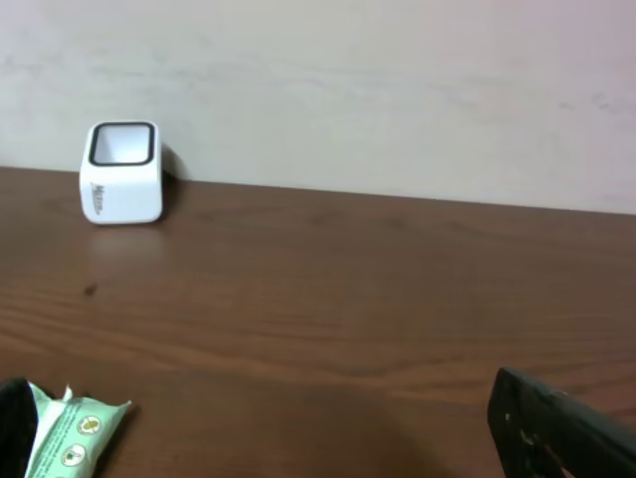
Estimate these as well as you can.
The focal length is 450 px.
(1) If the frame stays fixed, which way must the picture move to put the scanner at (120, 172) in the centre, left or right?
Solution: right
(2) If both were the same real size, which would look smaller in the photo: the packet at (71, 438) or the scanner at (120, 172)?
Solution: the scanner
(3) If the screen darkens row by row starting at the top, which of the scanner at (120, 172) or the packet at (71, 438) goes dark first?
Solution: the scanner
